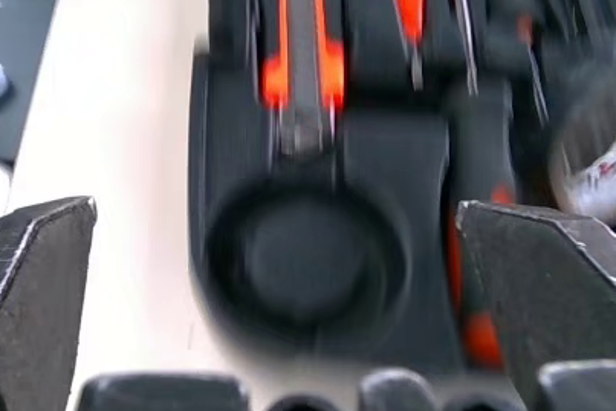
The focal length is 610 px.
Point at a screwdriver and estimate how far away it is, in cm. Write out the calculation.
Pixel: (482, 173)
Endpoints: (452, 141), (510, 140)
Size in pixels = √((510 - 452)² + (141 - 140)²) = 58 px
Real size ≈ 1.9 cm
Depth = focal length · real size / size in pixels = 610 · 1.9 / 58 = 20.0 cm
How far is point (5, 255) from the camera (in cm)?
7.1
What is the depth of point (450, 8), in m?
0.234
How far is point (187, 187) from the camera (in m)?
0.200
